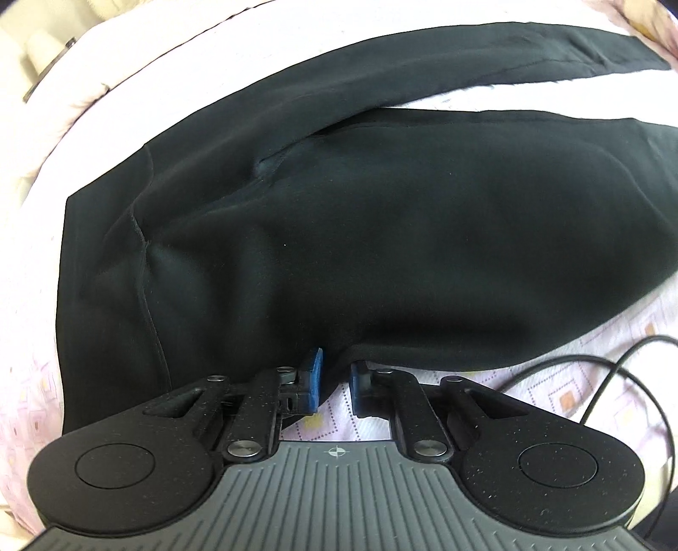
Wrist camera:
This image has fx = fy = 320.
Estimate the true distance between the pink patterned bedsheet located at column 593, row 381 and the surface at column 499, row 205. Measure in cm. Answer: 10.6cm
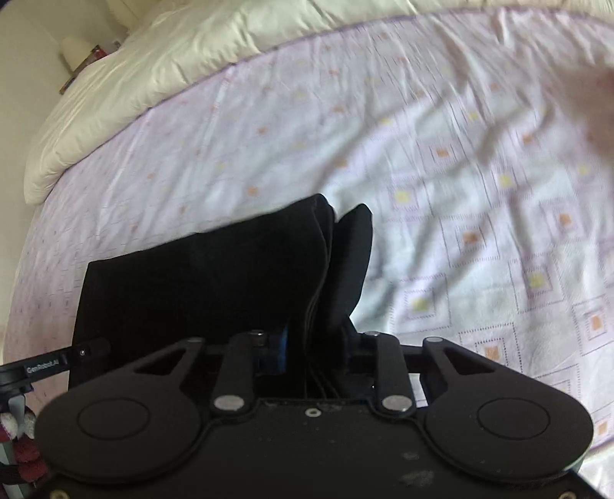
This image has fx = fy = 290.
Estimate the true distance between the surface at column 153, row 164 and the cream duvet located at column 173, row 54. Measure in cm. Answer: 22.2cm
